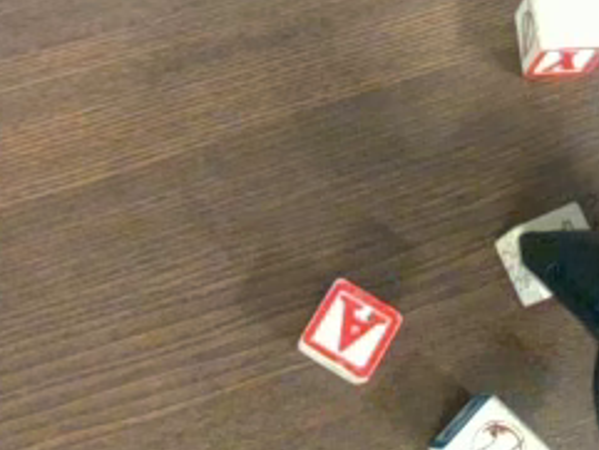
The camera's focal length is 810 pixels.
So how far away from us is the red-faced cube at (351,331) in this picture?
12.2 in

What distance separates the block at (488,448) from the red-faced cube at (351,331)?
2.7 in

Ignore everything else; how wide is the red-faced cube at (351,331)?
1.2 in

